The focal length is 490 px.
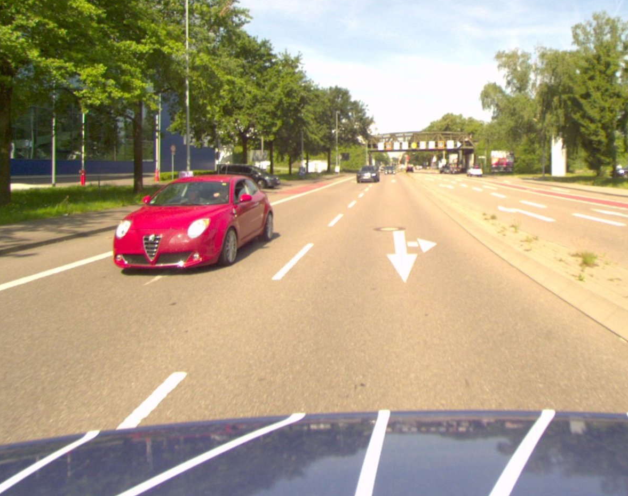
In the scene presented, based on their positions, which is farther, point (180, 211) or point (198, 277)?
point (180, 211)

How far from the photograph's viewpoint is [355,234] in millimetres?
11865

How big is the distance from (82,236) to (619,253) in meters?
11.9

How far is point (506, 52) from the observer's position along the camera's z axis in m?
59.7

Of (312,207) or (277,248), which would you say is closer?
(277,248)

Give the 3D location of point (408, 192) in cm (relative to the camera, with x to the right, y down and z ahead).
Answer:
(573, -326, 2778)

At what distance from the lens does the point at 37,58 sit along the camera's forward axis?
14.9 meters

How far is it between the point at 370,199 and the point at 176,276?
16.6 meters

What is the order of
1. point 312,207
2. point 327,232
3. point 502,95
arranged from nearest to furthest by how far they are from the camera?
point 327,232
point 312,207
point 502,95

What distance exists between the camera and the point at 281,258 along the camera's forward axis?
30.3ft

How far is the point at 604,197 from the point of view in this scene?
83.9 ft

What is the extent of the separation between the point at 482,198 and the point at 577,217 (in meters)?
8.04

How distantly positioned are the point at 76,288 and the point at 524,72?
213 feet

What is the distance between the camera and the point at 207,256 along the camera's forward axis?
7.49 m

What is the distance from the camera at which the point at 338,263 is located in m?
8.59

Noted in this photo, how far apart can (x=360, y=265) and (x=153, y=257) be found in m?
3.14

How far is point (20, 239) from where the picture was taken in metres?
12.3

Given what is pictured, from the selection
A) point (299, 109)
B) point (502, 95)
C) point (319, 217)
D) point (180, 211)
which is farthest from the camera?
point (502, 95)

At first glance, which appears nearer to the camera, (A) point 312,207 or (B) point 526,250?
(B) point 526,250

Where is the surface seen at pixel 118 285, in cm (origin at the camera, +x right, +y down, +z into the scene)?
(-277, 48, 786)

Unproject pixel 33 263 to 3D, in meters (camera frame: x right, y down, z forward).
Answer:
(-5.00, 0.18, 9.98)

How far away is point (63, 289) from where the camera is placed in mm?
7790

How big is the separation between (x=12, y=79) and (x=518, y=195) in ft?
74.9
